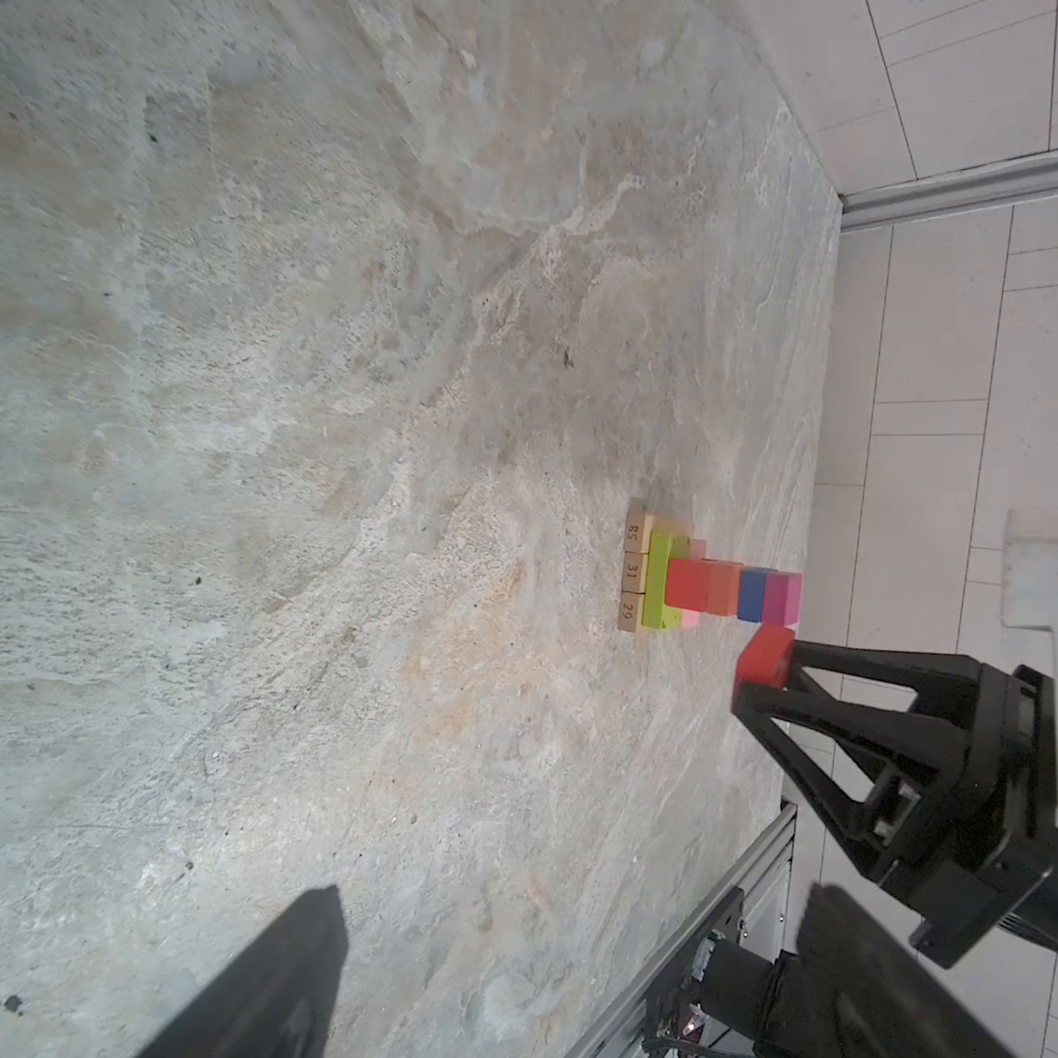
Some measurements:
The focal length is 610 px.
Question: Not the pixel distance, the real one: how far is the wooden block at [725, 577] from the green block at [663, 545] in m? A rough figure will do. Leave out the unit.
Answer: 0.05

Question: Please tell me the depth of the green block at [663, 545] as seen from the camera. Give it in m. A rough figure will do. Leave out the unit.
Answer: 0.41

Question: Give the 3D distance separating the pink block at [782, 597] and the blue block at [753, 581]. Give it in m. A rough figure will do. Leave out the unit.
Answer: 0.02

